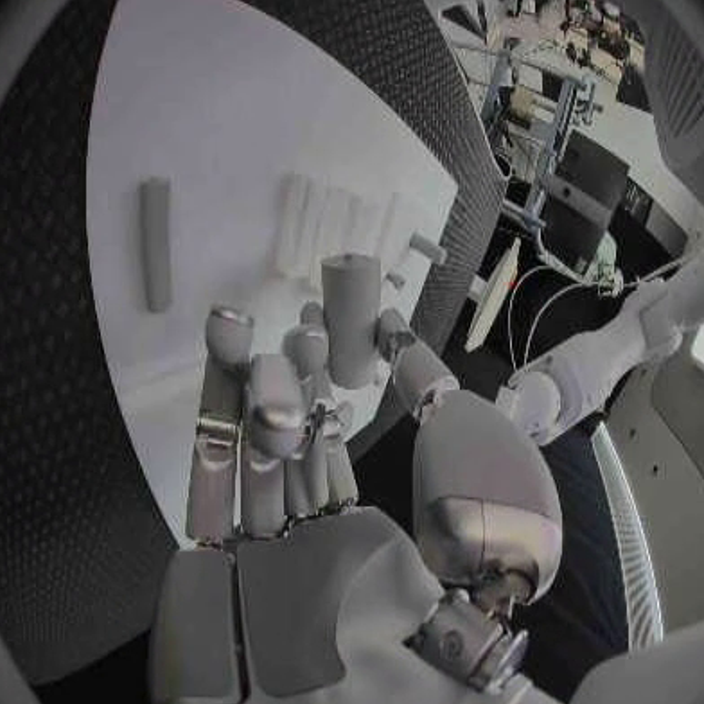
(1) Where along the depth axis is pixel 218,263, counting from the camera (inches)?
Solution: 5.0 inches
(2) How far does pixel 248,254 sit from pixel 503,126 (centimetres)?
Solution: 146.5 centimetres
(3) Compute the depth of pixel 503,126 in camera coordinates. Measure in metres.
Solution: 0.912 metres
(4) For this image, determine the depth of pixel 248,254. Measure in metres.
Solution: 0.140 metres
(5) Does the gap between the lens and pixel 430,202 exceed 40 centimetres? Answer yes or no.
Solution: No
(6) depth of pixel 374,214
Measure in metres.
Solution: 0.209 metres
